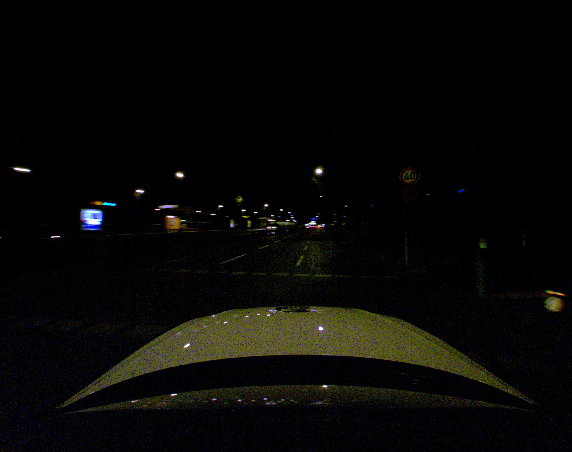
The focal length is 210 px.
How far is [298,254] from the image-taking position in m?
11.9

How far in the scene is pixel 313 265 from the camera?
8508mm

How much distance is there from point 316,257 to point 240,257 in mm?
3839

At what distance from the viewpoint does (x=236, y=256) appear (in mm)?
10928

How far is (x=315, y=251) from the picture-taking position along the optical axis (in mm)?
13225

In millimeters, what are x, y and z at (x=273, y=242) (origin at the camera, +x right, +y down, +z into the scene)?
(-1650, 1675, 21093)

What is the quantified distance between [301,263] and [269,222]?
51.7 meters

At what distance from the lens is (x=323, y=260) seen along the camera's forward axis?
9722 mm

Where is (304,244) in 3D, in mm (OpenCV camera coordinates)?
(1265, 1700, 18288)

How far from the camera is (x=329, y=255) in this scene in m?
11.6

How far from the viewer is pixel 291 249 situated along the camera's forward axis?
47.9 feet

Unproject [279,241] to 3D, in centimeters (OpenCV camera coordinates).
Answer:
(-115, 170, 2230)

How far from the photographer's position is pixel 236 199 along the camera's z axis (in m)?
66.2

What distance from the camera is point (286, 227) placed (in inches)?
2921
